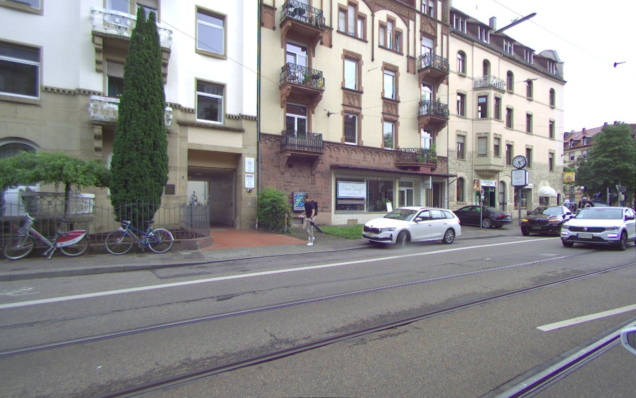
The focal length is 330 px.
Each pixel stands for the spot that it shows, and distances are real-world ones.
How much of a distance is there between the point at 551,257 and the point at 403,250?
3.99 m

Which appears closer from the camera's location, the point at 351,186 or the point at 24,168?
the point at 24,168

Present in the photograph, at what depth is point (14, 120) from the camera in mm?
12659

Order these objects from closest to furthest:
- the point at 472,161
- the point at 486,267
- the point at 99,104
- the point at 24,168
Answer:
1. the point at 486,267
2. the point at 24,168
3. the point at 99,104
4. the point at 472,161

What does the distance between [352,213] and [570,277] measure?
15.2 meters

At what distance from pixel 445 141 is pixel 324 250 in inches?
795

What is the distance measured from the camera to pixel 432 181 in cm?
2747

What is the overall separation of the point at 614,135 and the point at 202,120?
57349mm

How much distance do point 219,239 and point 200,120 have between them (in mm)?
6858

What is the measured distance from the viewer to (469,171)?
28.5 metres

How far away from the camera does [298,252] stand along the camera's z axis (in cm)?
1010

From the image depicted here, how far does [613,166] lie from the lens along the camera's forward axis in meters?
48.7

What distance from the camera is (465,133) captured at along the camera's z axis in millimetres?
28190

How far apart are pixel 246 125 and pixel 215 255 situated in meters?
9.70

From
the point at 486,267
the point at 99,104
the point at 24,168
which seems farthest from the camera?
the point at 99,104

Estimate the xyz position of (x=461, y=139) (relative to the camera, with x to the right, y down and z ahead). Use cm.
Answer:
(1218, -515, 2821)

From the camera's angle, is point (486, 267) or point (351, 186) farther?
point (351, 186)

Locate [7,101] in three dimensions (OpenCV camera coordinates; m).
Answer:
(-12.04, -3.67, 12.55)

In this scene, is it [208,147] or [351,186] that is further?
[351,186]

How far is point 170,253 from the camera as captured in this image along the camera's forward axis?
918 cm

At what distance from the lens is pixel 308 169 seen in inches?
776

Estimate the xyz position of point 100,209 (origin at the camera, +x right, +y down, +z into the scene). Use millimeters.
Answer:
(-9322, 311, 13798)

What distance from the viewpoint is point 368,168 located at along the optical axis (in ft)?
72.9
